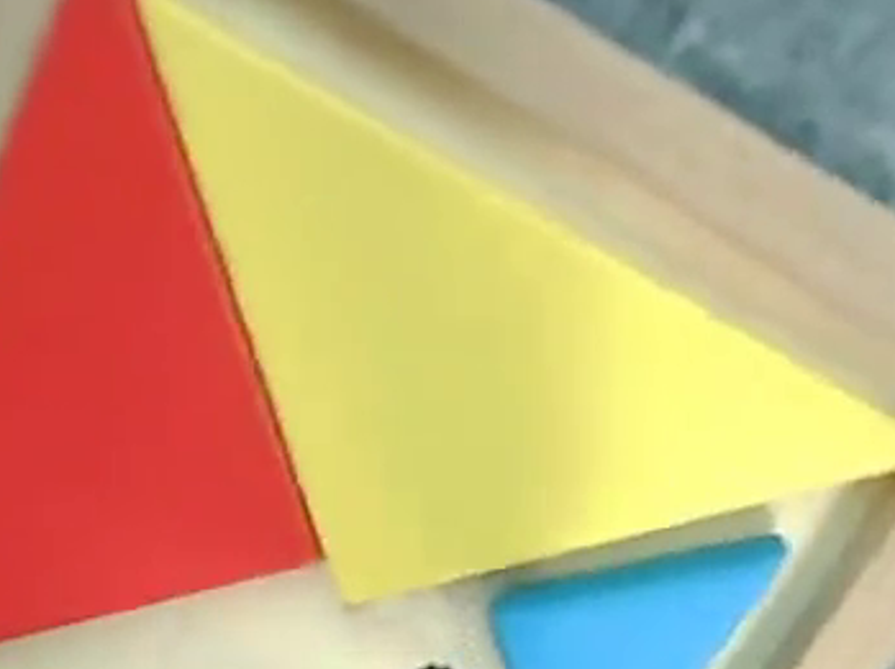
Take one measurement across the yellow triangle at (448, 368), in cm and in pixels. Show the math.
True size ≈ 4.5 cm
Endpoints: (334, 565), (540, 213)
Size in pixels = √((540 − 334)² + (565 − 213)²) = 408 px
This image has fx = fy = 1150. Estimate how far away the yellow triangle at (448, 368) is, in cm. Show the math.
Depth = focal length × true size ÷ size in pixels = 1150 × 4.5 ÷ 408 = 12.7 cm
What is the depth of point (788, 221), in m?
0.120
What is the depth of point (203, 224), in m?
0.121
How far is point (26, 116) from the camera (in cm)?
11.9
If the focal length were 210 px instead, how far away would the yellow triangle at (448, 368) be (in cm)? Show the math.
Depth = focal length × true size ÷ size in pixels = 210 × 4.5 ÷ 408 = 2.3 cm
